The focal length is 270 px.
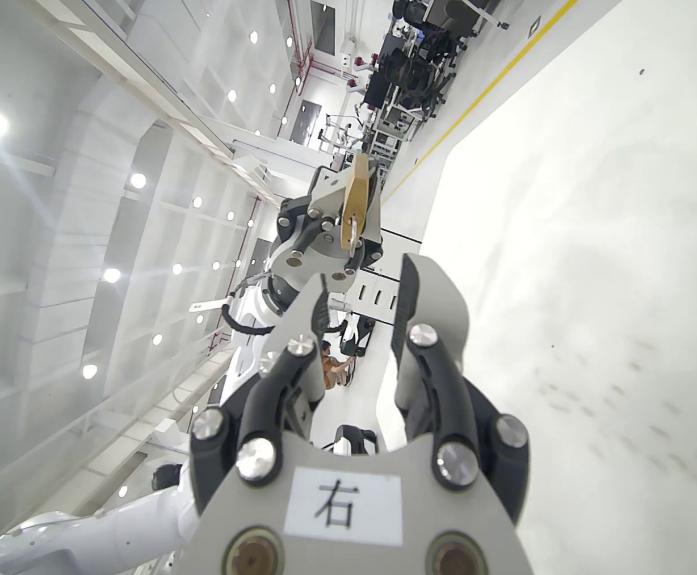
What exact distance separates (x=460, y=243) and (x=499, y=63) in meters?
2.770

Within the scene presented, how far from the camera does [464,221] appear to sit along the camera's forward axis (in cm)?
41.7

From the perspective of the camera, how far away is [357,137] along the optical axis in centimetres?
620.5

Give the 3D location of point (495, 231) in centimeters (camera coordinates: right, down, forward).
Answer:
(17.9, -6.8, 32.6)

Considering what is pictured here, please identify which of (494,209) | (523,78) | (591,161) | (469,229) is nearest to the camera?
(591,161)

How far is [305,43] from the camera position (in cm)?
576.2

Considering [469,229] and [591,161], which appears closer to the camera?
[591,161]

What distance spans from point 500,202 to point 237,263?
23.279 ft

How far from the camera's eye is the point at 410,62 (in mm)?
3796

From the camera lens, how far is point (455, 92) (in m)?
3.265

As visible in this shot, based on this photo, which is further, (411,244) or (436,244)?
(411,244)

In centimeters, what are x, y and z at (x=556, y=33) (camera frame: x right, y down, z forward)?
(123.9, -150.0, 141.0)

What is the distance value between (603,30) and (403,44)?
5.043 metres

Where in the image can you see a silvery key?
(353, 247)

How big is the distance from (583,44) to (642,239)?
0.781 ft

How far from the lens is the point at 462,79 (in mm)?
3094

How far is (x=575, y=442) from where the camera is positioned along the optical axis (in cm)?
16.9

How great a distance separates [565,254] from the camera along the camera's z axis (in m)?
0.217
